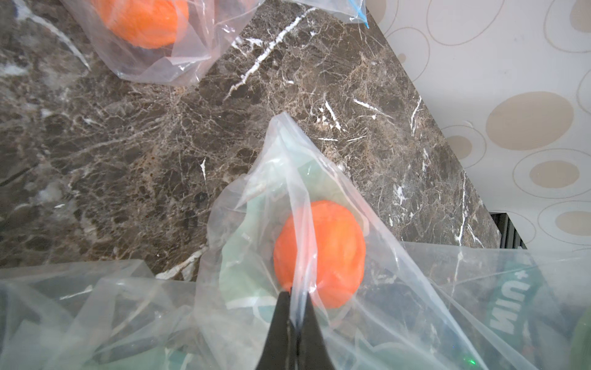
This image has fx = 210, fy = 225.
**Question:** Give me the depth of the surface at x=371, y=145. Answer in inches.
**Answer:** 11.6 in

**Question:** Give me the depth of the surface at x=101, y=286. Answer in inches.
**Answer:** 5.2 in

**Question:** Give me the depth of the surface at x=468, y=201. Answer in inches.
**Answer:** 15.7 in

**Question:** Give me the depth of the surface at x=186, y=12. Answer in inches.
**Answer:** 5.2 in

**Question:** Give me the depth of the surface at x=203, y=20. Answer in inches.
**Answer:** 6.0 in

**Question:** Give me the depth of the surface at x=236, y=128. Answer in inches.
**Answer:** 7.9 in

